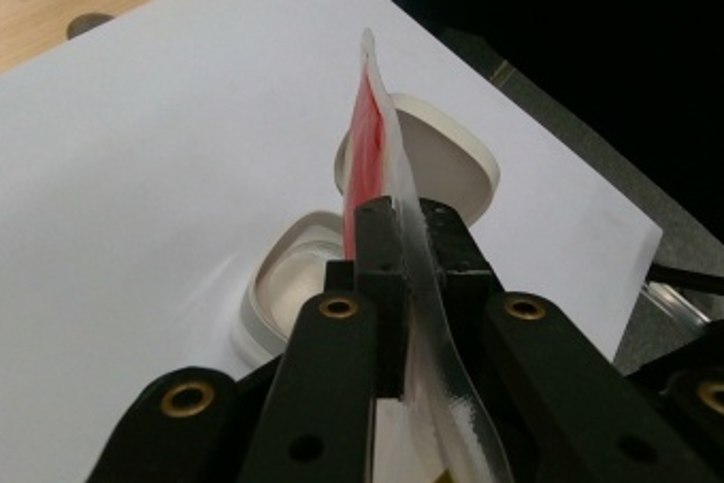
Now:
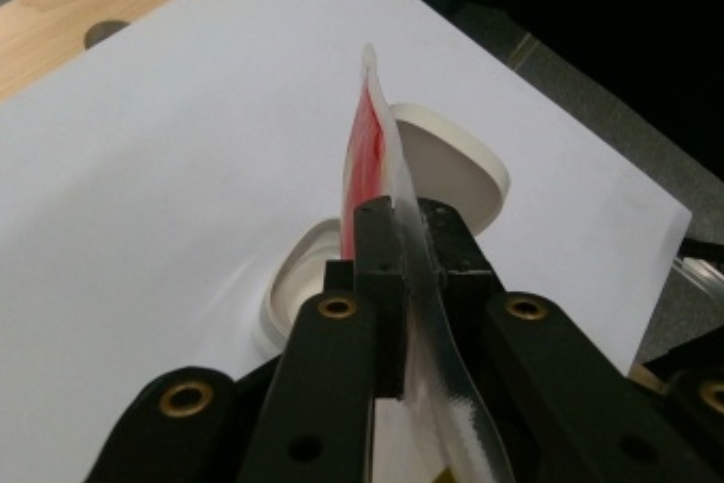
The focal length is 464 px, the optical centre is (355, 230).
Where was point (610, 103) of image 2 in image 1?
[581, 131]
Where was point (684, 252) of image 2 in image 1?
[651, 275]
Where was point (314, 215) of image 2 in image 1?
[297, 213]
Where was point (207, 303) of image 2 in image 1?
[185, 301]
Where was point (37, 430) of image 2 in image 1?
out of view
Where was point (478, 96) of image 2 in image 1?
[462, 109]
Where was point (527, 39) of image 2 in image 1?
[504, 65]
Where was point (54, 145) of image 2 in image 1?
[30, 133]
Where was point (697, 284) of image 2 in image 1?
[661, 307]
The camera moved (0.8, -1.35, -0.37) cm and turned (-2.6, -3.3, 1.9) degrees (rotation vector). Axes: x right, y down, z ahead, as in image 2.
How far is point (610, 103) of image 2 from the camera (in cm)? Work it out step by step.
Same point in image 1: (581, 131)
Lens distortion: small
With the camera's turn undone = (581, 131) rotated by (2.6, 3.3, -1.9) degrees = (614, 97)
Shift in y = 97 - 103 = -6 px, too small to triangulate
Depth by eye ≈ 136.3 cm
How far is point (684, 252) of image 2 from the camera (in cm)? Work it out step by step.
Same point in image 1: (651, 275)
Lens distortion: small
With the camera's turn undone = (651, 275) rotated by (2.6, 3.3, -1.9) degrees = (690, 245)
Shift in y = 245 - 252 = -7 px, too small to triangulate
Depth by eye ≈ 118.2 cm
